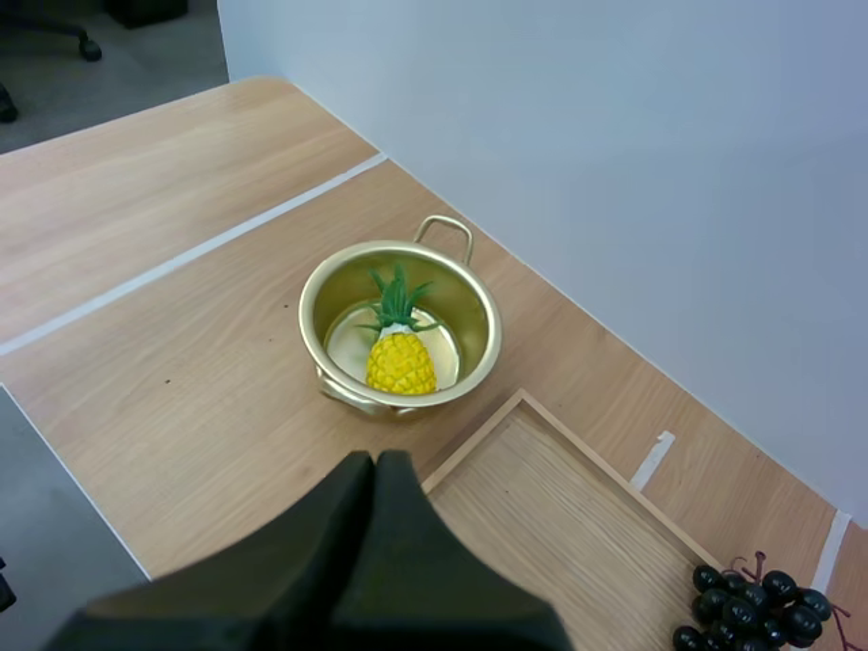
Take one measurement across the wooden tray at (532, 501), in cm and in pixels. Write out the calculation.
Physical span: about 20.6 cm
Edges: (466, 444), (673, 628)
Apparent span = sqrt((673 - 466)^2 + (628 - 444)^2) = 277 px
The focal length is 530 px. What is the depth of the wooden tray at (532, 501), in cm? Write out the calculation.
Depth = focal length * physical span / apparent span = 530 * 20.6 / 277 = 39.4 cm
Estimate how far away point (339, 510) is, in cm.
8.4
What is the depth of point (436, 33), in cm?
50.2
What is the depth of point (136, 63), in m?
1.807
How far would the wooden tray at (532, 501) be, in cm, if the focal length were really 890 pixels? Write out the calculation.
Depth = focal length * physical span / apparent span = 890 * 20.6 / 277 = 66.2 cm
